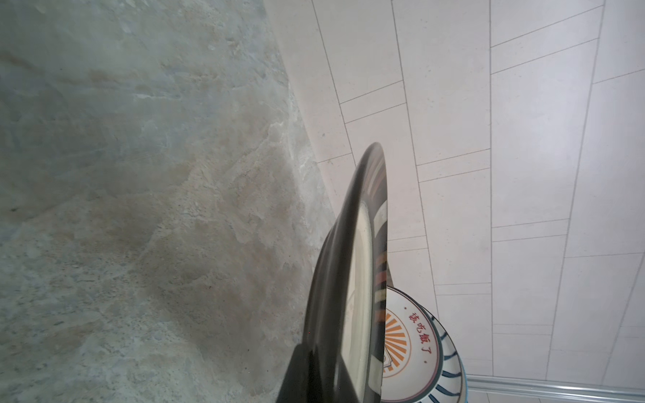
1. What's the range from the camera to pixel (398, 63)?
45.2 cm
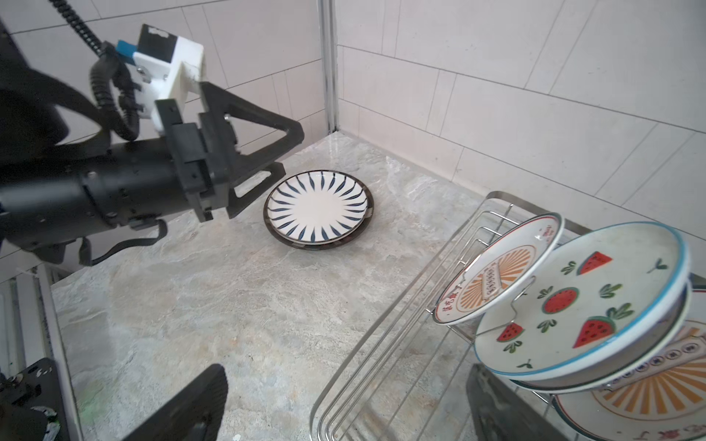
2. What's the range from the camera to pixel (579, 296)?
25.4 cm
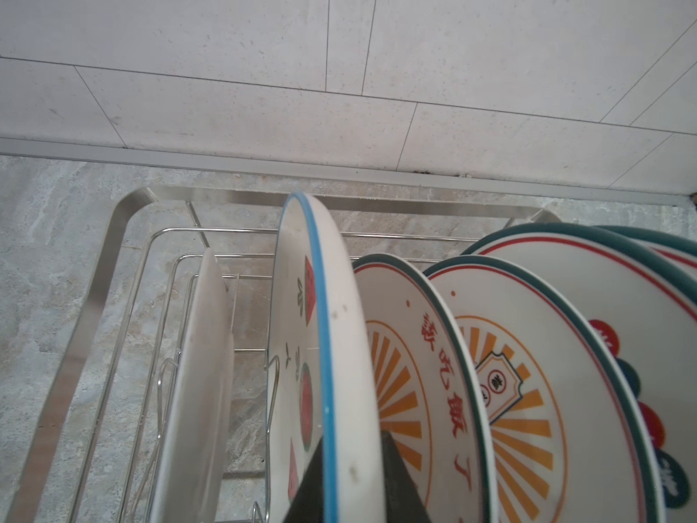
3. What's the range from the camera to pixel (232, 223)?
31.5 cm
